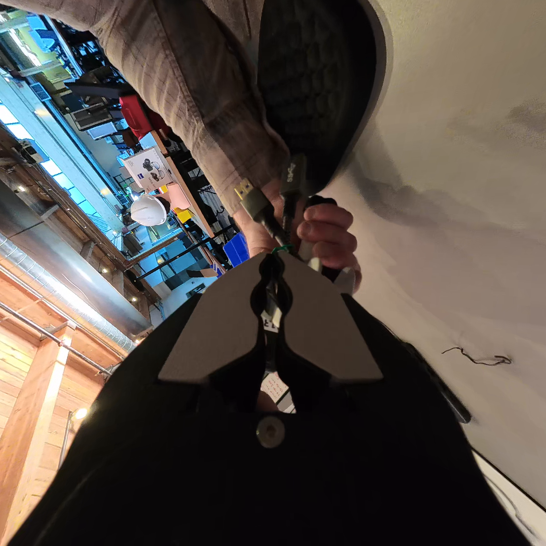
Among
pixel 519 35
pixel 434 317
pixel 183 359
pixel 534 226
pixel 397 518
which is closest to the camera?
pixel 397 518

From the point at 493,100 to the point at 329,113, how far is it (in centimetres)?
10.8

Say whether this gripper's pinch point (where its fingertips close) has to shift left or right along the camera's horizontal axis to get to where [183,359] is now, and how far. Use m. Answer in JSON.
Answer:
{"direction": "left", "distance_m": 0.027}

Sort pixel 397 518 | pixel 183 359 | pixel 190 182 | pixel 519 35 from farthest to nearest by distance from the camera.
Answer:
1. pixel 190 182
2. pixel 519 35
3. pixel 183 359
4. pixel 397 518

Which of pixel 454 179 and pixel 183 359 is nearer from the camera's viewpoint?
pixel 183 359

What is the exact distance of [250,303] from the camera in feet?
0.291

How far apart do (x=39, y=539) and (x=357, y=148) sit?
26.5 cm

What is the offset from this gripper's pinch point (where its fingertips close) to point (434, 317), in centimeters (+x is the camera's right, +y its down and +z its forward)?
(17.9, 6.0, 11.1)

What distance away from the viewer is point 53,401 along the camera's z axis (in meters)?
2.540

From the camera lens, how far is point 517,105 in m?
0.119

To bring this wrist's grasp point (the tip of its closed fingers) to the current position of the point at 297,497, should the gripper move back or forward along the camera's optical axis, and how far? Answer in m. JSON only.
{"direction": "back", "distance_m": 0.102}

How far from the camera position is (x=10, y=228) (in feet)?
9.995

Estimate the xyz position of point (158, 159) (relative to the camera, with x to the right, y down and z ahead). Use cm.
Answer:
(-82.1, -81.7, 164.3)

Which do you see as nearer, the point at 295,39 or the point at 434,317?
the point at 295,39

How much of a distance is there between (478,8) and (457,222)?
11.9 centimetres

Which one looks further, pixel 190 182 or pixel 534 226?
pixel 190 182

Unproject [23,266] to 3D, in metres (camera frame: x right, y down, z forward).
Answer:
(-3.077, -0.086, 2.828)

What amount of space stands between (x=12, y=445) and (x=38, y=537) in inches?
139.81

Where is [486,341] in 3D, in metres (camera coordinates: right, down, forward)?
(0.201, 0.065, 0.216)

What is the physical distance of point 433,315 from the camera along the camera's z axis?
25.3cm

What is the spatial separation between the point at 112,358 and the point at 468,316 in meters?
5.362

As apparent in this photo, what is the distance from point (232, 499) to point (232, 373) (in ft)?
0.092

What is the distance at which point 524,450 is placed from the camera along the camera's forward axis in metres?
0.253

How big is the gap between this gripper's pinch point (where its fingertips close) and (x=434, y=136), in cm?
13.9

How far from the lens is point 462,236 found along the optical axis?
0.589 feet

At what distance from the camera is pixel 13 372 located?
9.053ft

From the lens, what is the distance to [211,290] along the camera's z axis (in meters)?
0.095
